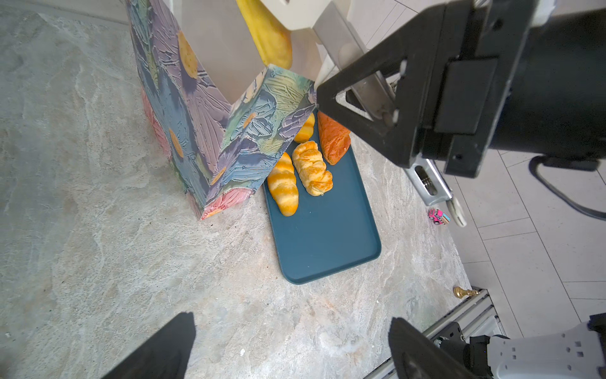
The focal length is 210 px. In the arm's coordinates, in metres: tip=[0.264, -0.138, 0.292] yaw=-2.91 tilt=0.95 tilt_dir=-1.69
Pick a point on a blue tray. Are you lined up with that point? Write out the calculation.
Blue tray: at (327, 238)
Where the gripper would land if lowered vertically: (209, 306)
Error right in the picture ~ 0.222 m
Error up in the picture ~ 0.119 m
Picture right, in the arm's axes = (cos(yaw), sin(yaw)) = (cos(-2.91), sin(-2.91)) = (-0.973, -0.230)
Picture up, in the arm's axes = (-sin(yaw), cos(yaw)) = (0.230, -0.973)
Move = error right * picture right + error up * picture up = 0.222 * (-0.973, -0.230) + 0.119 * (0.230, -0.973) = (-0.189, -0.167) m
Target = tip + move = (0.264, -0.138) + (-0.189, -0.167) = (0.075, -0.305) m
Length of the move = sqrt((-0.189)**2 + (-0.167)**2) = 0.252 m
Lined up (within 0.02 m)? 0.252 >= 0.02, so no
